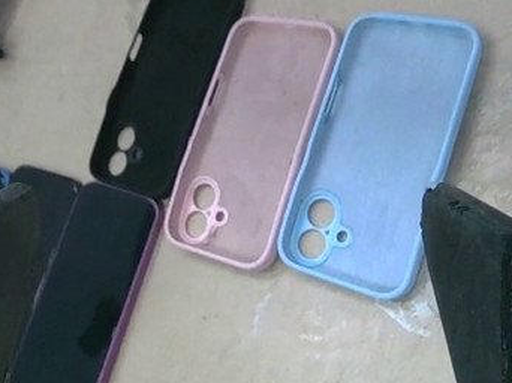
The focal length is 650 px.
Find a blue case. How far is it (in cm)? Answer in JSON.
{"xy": [398, 90], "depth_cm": 35.6}
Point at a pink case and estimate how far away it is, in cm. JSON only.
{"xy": [258, 112], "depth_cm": 39.7}
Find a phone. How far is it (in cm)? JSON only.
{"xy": [77, 325], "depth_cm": 41.1}
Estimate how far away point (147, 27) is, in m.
0.465
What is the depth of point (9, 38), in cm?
55.0
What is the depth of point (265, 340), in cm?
35.2
